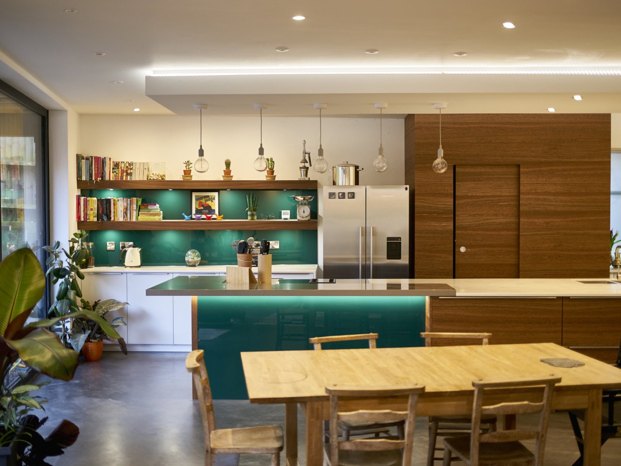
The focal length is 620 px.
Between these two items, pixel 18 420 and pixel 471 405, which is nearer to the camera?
pixel 471 405

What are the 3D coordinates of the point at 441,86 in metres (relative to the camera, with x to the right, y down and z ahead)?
(1.16, -1.30, 5.48)

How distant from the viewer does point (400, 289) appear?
4.84 metres

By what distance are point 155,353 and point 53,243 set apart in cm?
173

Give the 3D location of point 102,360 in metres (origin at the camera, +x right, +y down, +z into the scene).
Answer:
(-2.32, 1.42, 6.90)

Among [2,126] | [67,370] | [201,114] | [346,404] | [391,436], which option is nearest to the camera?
[346,404]

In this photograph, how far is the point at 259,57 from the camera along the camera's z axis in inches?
202

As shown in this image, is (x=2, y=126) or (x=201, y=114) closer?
(x=2, y=126)

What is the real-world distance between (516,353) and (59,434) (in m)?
2.78

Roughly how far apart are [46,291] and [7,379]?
60.1 inches

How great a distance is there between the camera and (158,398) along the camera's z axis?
535cm

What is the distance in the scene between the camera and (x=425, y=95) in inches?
220

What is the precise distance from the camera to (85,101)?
6.90 meters

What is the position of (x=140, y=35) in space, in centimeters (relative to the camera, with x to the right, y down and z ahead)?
(-123, -142, 446)

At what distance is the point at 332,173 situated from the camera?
25.3ft

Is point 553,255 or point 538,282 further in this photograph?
point 553,255

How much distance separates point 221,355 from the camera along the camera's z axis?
5113 mm

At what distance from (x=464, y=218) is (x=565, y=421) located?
9.11 feet

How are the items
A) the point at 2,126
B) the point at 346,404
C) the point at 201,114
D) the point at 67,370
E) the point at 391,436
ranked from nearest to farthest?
the point at 346,404, the point at 67,370, the point at 391,436, the point at 2,126, the point at 201,114

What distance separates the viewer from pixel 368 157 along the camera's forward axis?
25.7 ft

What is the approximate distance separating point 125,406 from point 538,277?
456 cm

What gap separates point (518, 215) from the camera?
6.97 m

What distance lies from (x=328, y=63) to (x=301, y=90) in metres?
0.36
